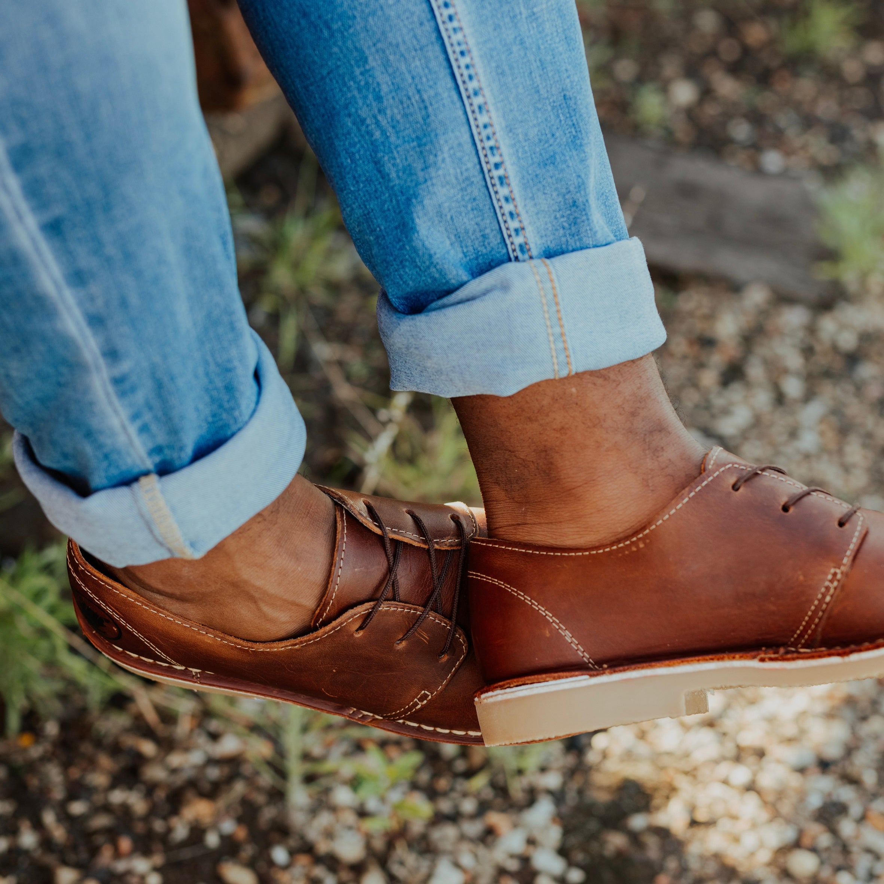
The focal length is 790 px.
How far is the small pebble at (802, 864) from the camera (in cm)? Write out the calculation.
Opposite edges: (785, 864), (820, 864)
True size ≈ 6.3 cm
Size in pixels = 820 - 785 = 35 px
Depth = focal length · true size / size in pixels = 790 · 6.3 / 35 = 142.2 cm
